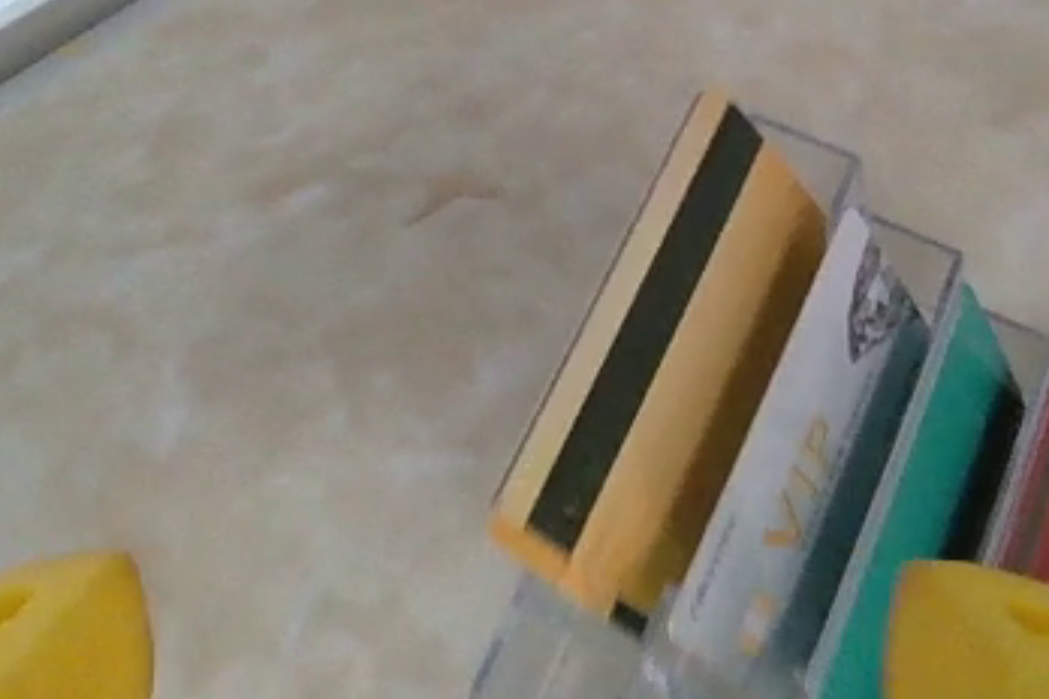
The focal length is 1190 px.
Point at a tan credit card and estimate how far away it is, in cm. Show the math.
Pixel: (619, 474)
Edges: (562, 588), (778, 157)
Span in pixels = √((778 − 562)² + (588 − 157)²) = 482 px
Actual span ≈ 8.8 cm
Distance from the camera = focal length × actual span ÷ span in pixels = 1190 × 8.8 ÷ 482 = 21.7 cm
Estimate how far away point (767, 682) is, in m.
0.208
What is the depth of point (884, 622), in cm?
21.9
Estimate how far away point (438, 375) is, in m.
0.315
